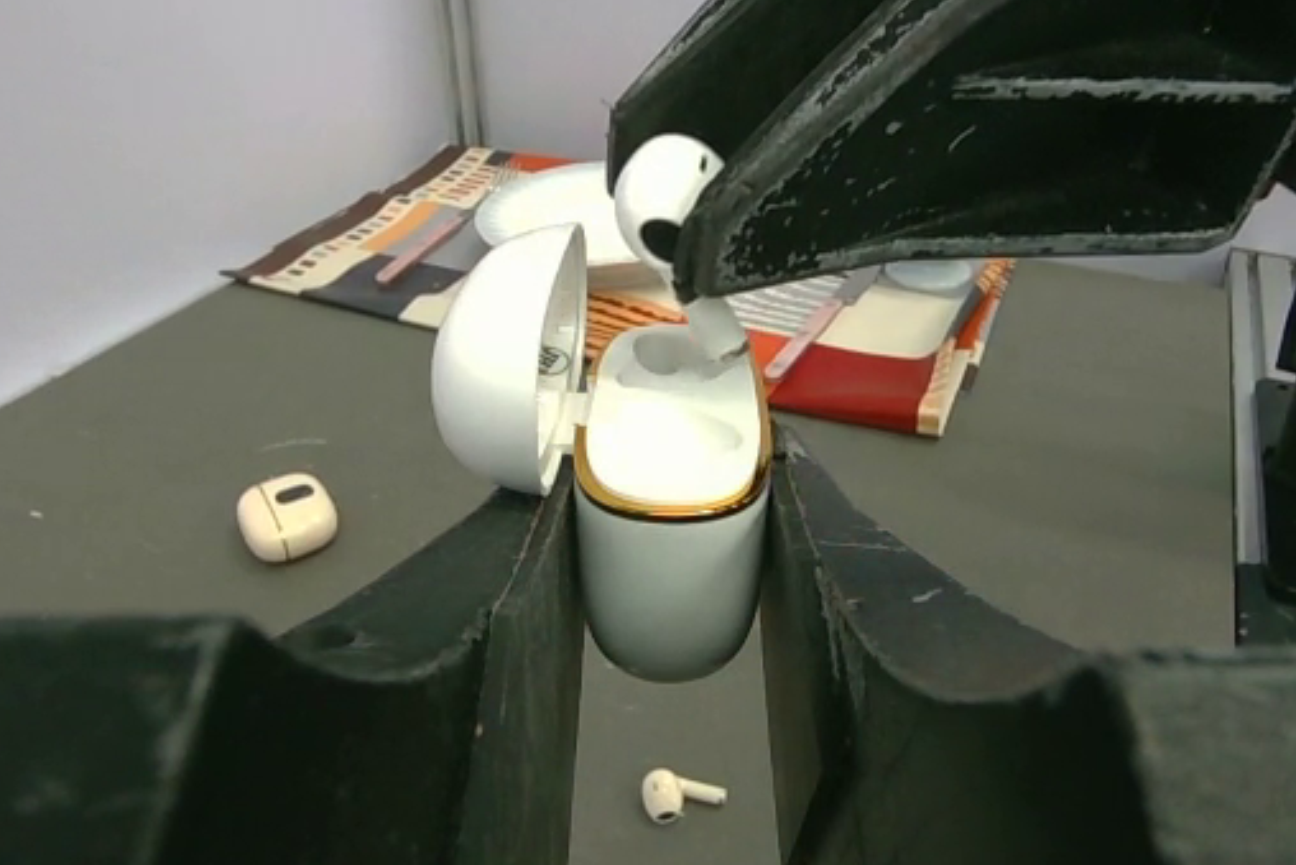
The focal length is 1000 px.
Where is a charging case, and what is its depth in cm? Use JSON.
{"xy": [667, 435], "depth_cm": 11.7}
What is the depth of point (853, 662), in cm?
6.6
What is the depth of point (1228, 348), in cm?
67.1
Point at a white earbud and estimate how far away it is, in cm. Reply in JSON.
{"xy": [667, 792], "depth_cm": 37.7}
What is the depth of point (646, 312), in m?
0.71
